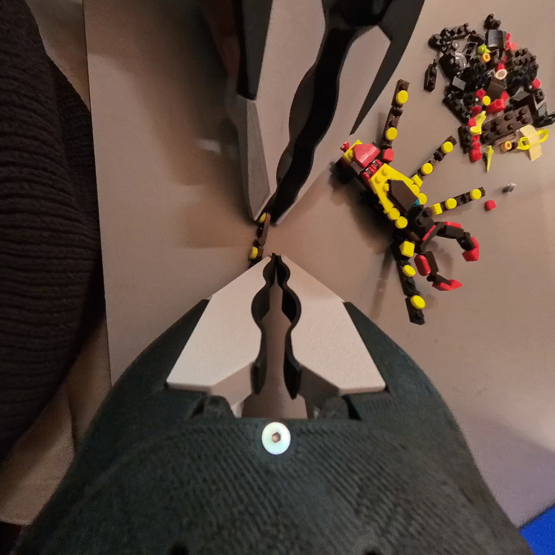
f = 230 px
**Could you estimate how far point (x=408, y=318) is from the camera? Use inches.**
approximately 7.1 in

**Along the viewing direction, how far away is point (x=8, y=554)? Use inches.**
approximately 5.8 in

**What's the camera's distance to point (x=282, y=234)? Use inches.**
approximately 6.3 in

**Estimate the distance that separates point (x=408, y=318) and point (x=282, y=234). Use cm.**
approximately 11.7 cm

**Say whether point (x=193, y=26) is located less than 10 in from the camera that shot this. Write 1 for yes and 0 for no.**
1

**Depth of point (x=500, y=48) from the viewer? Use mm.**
approximately 204 mm

